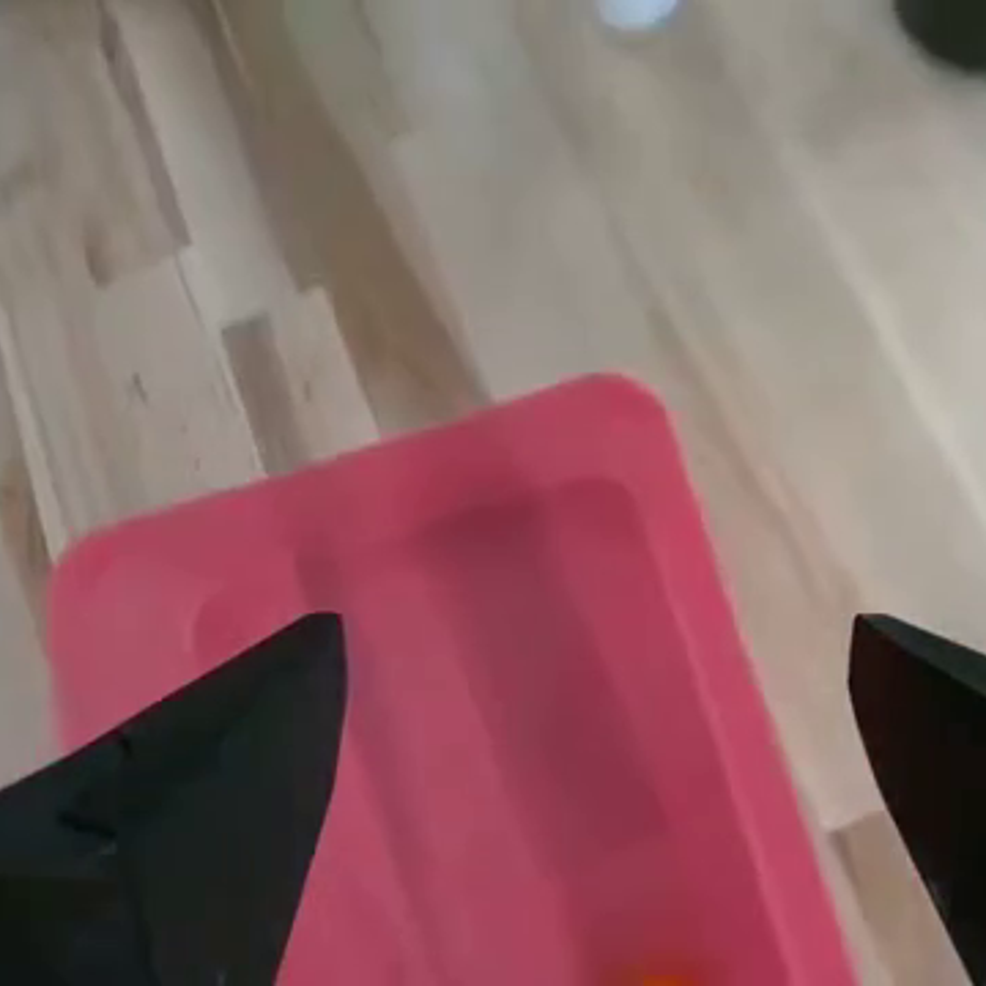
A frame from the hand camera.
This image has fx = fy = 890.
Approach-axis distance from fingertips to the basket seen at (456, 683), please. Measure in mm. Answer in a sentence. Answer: Along the tool axis, the basket seen at (456, 683) sits beyond the tool tip by 164 mm.
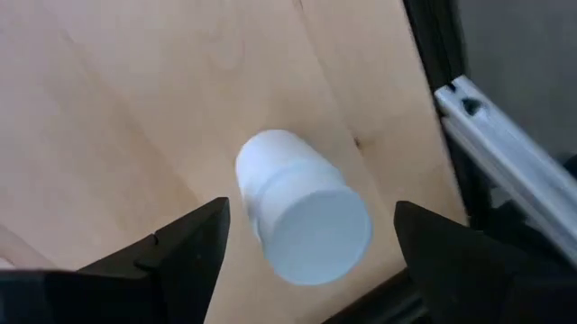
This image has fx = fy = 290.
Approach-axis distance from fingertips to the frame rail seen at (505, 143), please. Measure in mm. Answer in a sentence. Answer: Along the tool axis, the frame rail seen at (505, 143) sits beyond the tool tip by 70 mm.
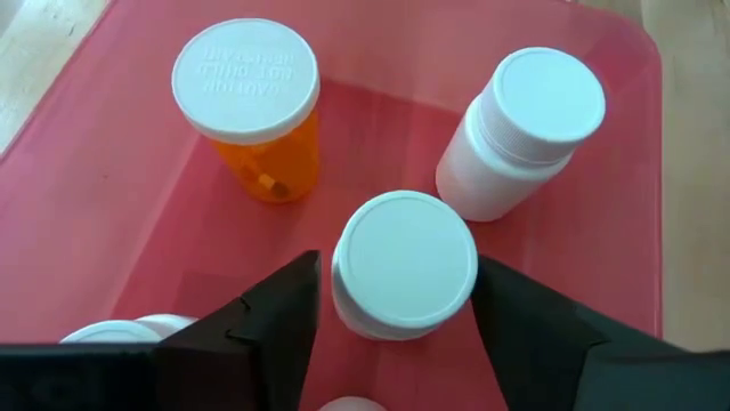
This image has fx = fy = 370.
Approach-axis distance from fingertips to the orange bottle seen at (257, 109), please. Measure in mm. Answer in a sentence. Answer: Along the tool axis, the orange bottle seen at (257, 109) sits beyond the tool tip by 16 mm.
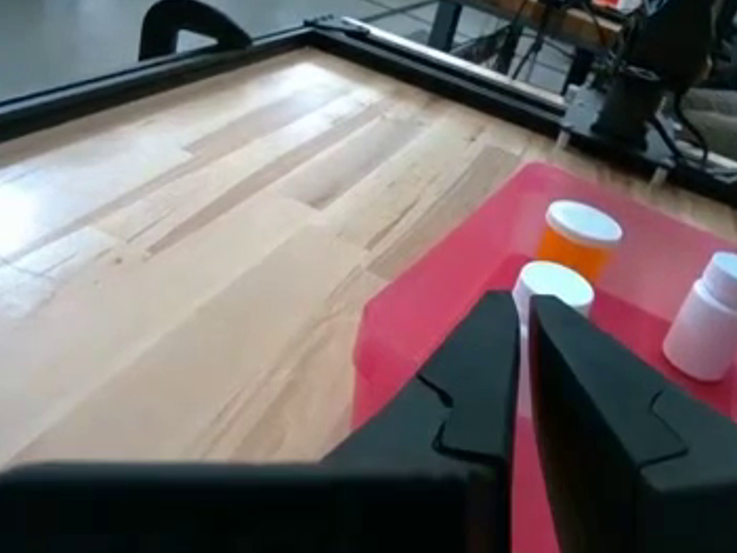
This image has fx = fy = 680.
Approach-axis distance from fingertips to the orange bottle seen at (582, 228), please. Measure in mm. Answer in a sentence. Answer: Along the tool axis, the orange bottle seen at (582, 228) sits beyond the tool tip by 264 mm.
